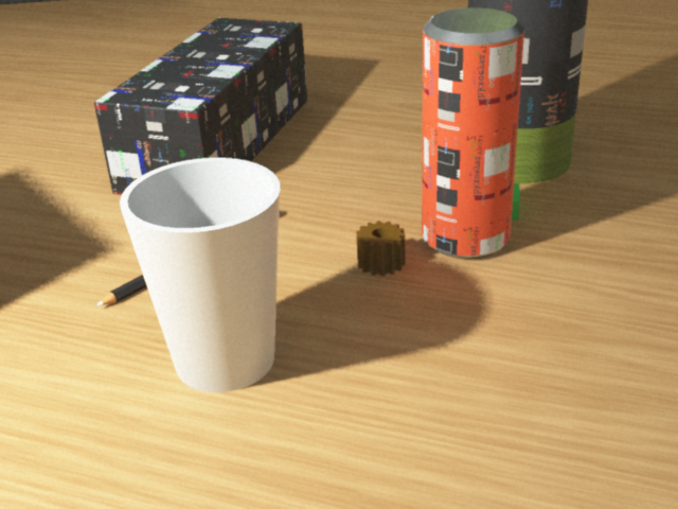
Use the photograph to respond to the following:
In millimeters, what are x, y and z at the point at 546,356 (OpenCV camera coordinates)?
(102, 51, 422)

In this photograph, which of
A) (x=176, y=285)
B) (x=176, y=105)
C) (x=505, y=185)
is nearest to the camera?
(x=176, y=285)

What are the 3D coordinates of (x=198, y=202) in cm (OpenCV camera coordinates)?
(-6.8, -2.5, 41.7)

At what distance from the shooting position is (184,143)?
1.807 ft

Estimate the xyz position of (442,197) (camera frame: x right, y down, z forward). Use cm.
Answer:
(5.8, -3.2, 48.2)

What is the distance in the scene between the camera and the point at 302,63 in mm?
697

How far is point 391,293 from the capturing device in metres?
0.475

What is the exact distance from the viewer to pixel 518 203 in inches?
20.89

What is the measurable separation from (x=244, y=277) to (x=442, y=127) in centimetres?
15.1

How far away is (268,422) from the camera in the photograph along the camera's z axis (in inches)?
15.44

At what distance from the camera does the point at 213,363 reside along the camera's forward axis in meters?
0.399

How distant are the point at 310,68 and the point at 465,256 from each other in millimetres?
354

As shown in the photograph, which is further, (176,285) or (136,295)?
(136,295)

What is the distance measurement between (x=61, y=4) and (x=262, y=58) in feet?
1.610

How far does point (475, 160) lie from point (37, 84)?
480mm

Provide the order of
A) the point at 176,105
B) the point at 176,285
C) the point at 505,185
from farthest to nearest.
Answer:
the point at 176,105 → the point at 505,185 → the point at 176,285

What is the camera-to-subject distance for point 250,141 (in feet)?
2.030

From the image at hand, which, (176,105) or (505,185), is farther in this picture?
(176,105)

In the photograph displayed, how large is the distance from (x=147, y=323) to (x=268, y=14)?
22.24 inches

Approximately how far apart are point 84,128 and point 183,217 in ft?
1.026

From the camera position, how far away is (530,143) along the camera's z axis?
563 mm

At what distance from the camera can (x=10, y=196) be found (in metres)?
0.595
